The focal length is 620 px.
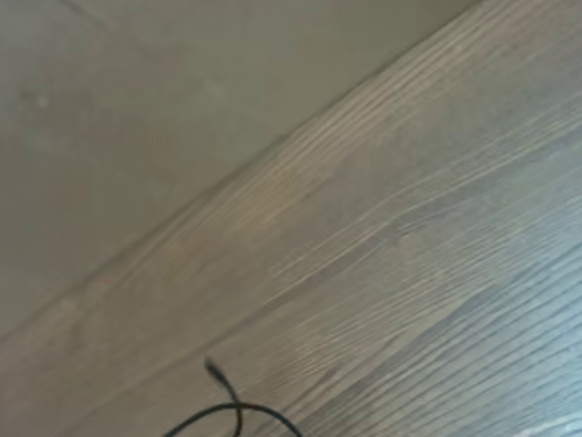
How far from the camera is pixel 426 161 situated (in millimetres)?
577

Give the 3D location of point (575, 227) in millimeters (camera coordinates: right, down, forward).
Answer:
(234, 7, 478)

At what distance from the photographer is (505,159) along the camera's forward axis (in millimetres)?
529

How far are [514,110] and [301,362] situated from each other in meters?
0.314

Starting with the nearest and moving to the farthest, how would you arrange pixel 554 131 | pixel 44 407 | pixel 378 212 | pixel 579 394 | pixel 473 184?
pixel 579 394, pixel 554 131, pixel 473 184, pixel 378 212, pixel 44 407

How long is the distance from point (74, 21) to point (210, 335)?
342 millimetres

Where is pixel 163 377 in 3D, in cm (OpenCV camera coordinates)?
(-14.2, 18.1, 71.6)

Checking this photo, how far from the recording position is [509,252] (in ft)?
1.664

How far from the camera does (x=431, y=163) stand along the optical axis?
22.54 inches

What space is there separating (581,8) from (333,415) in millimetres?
432

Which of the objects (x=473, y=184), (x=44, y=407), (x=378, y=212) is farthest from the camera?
(x=44, y=407)

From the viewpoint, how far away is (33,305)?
0.862 metres

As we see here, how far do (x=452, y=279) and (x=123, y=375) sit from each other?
42.9cm

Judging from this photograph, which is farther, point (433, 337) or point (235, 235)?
point (235, 235)

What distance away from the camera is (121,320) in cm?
77.9

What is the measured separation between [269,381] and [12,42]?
37.2 centimetres

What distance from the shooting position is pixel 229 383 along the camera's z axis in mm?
657

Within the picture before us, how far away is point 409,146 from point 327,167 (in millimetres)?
94

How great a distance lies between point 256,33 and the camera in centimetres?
55.6

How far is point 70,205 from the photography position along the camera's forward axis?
2.286ft

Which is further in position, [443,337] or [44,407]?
[44,407]

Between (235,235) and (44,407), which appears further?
(44,407)

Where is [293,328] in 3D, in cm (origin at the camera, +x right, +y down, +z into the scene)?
(0.5, 11.2, 62.4)
